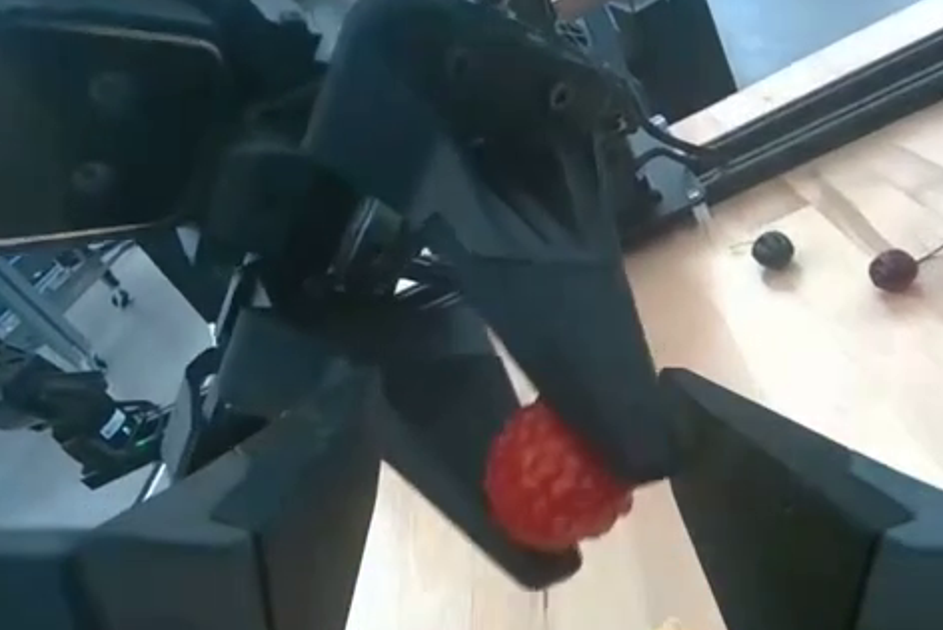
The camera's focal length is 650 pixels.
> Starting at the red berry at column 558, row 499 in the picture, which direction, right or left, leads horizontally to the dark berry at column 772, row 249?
Right.
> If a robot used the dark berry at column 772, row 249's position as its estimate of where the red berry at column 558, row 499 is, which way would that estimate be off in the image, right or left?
Right.
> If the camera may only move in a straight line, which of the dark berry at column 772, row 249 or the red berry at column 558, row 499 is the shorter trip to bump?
The red berry.
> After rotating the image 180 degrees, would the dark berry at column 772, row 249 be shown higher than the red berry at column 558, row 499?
No.
